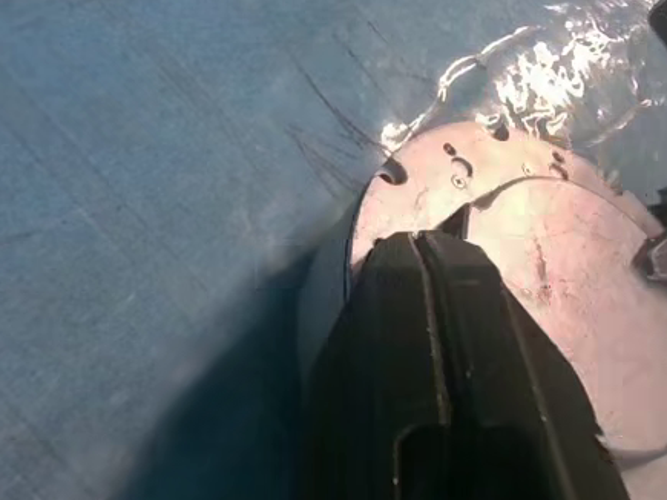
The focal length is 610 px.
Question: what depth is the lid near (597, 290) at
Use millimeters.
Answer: 118 millimeters

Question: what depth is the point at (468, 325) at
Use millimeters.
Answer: 71 millimeters

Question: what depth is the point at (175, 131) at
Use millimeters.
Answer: 139 millimeters

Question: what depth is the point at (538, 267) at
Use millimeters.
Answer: 115 millimeters

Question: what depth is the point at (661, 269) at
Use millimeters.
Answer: 126 millimeters

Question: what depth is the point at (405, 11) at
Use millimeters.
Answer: 217 millimeters

